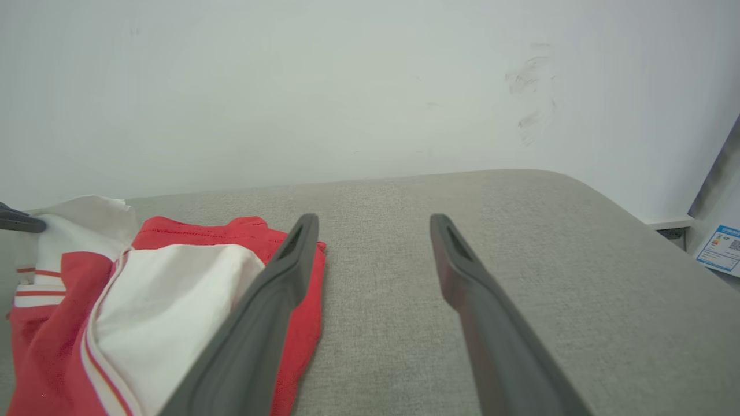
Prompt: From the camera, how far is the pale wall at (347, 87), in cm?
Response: 55.9 centimetres

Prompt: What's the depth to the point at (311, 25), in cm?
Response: 50.5 centimetres

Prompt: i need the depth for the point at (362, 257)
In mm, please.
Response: 275 millimetres

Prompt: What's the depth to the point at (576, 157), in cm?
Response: 64.4 centimetres

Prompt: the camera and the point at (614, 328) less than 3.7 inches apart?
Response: no

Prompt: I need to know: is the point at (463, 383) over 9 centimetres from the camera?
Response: yes

